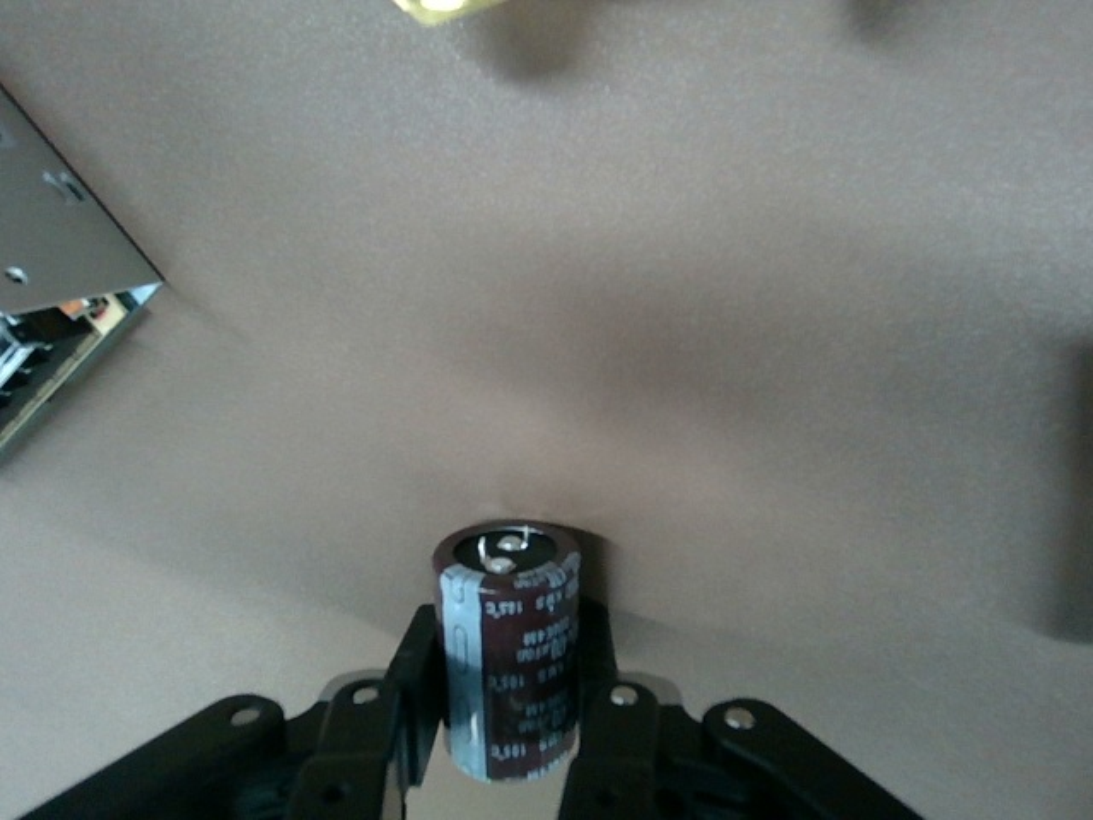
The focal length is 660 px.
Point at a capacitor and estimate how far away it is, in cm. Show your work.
Pixel: (509, 648)
Endpoints: (507, 520), (507, 779)
Apparent span = 779 − 520 = 259 px
Actual span ≈ 5.3 cm
Depth = focal length × actual span / apparent span = 660 × 5.3 / 259 = 13.5 cm
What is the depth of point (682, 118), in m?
0.115
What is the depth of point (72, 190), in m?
0.140
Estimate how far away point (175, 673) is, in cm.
19.2
